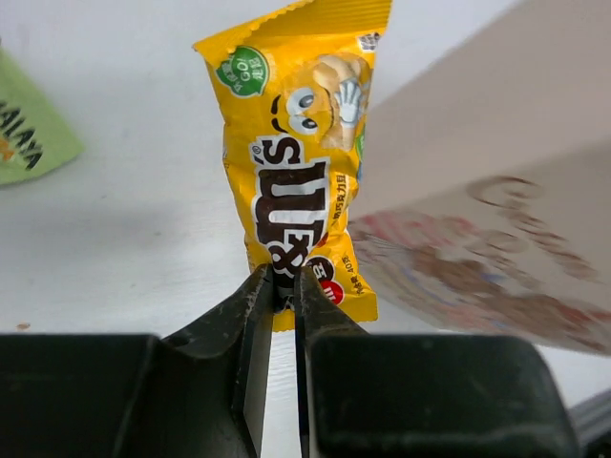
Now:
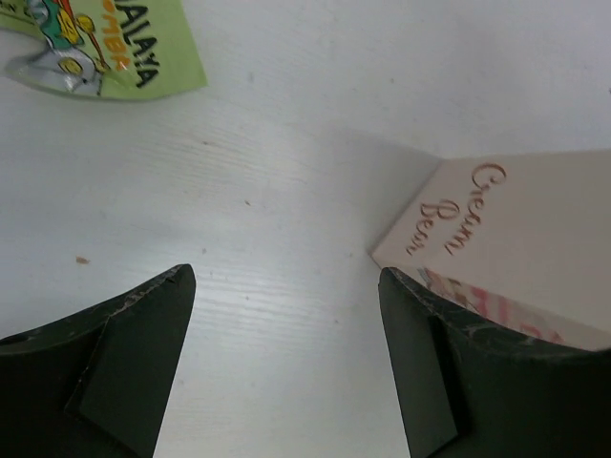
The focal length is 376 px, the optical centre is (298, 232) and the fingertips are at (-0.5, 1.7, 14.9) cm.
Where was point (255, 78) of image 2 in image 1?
[130, 134]
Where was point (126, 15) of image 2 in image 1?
[2, 120]
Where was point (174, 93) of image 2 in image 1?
[60, 165]
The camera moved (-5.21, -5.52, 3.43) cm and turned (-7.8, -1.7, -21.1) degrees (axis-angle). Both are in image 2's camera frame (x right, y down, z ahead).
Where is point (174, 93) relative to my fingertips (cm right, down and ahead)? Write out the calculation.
Same point in image 1: (60, 165)
Lens distortion: small
With the camera's turn undone = (60, 165) rotated by (7.8, 1.7, 21.1) degrees = (114, 30)
Parallax in y = 30 - 93 = -63 px
Pixels from centre = 30 - 232 = -202 px
Depth = (focal length * move down - pixels from centre * move ahead) / parallax = (376 * (-5.52) - (-202) * 3.43) / (-63) = (-2075.52 - (-692.86)) / (-63) = -1382.66 / (-63) = 21.9 cm
Right of the camera = (x - centre x) * depth / focal length = (174 - 298) * 21.9 / 376 = -7.2 cm
Down from the camera = (y - centre y) * depth / focal length = (93 - 232) * 21.9 / 376 = -8.1 cm
Offset = (right, down, depth) - fingertips = (-7.2, -8.1, 21.9) - (-0.5, 1.7, 14.9) = (-6.7, -9.8, 7.0) cm
Between the fingers? no
